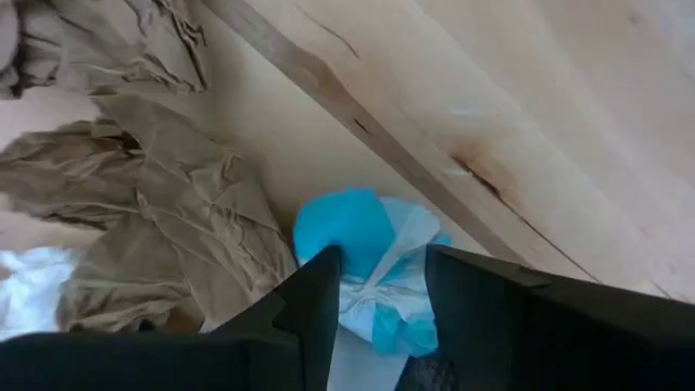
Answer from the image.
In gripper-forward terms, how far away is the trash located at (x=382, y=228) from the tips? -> Looks like 0.7 cm.
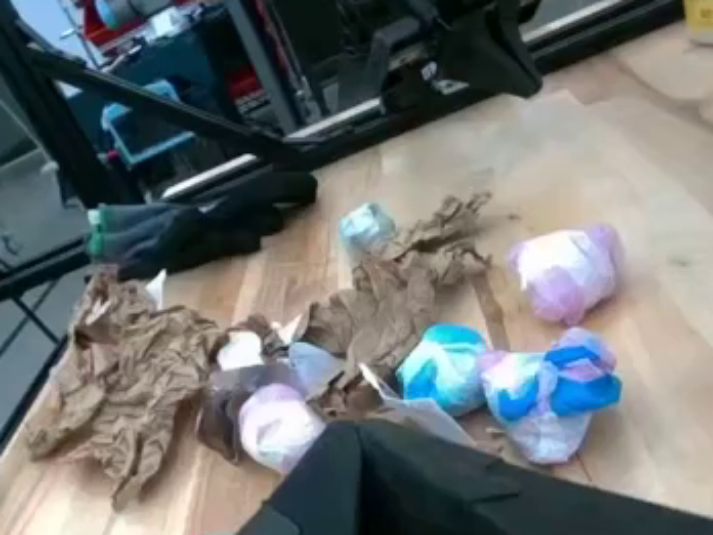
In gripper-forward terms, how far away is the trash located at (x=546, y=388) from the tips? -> Looks like 14.7 cm.
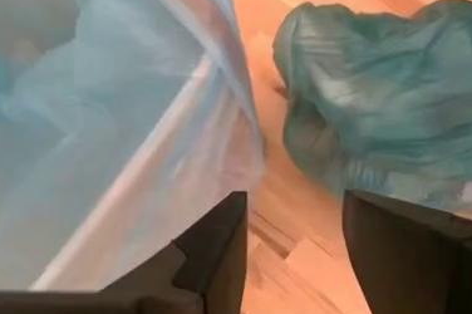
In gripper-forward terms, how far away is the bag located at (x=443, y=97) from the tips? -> Looks like 15.0 cm.
